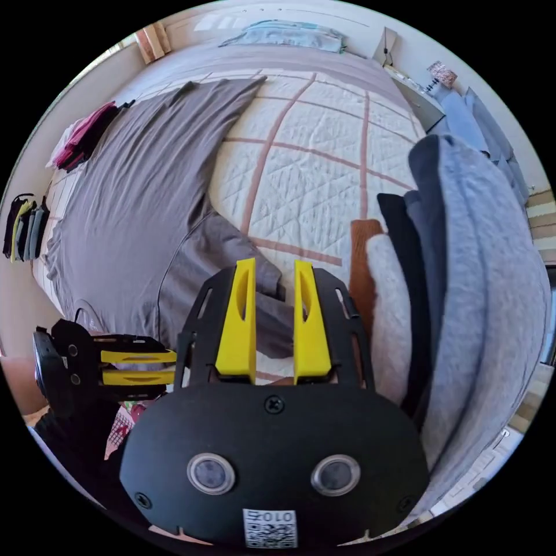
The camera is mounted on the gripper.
Can you tell how far pixel (344, 195) is from the camera?
Answer: approximately 9.1 in
Compute the norm of the vector from pixel (327, 340) to pixel (344, 195).
Answer: approximately 9.8 in
1 in — is pixel (311, 381) closer than that to the camera?
Answer: no
Taking 4 in as the threshold, is pixel (327, 340) beyond it from the camera?
Answer: no
